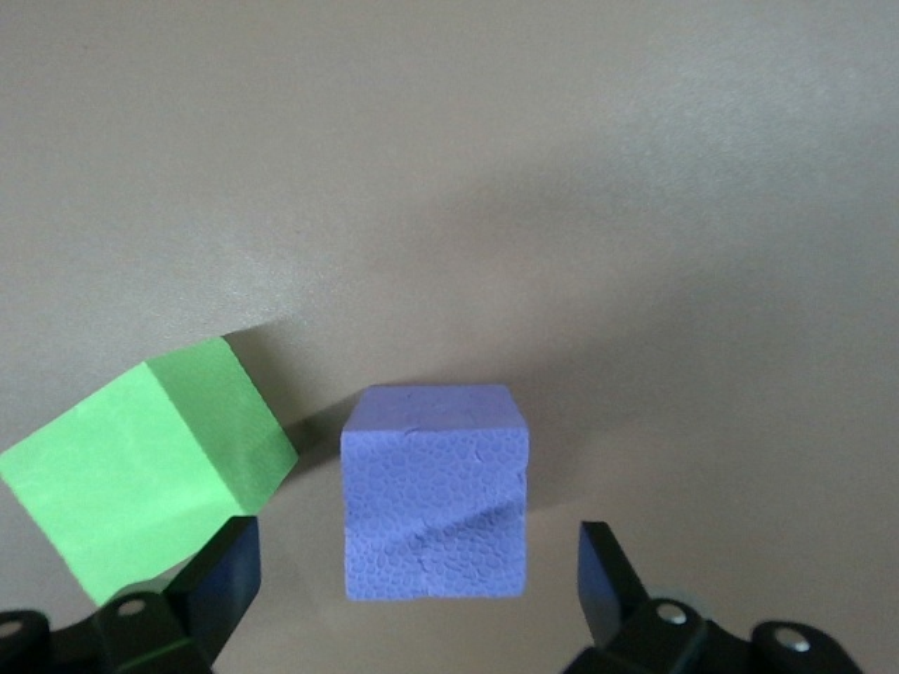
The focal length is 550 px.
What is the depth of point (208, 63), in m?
0.21
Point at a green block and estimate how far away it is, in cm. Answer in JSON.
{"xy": [129, 480], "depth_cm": 16.9}
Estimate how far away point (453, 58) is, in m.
0.21
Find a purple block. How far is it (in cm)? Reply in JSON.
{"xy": [431, 455], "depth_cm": 17.0}
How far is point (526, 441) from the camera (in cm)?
17.2
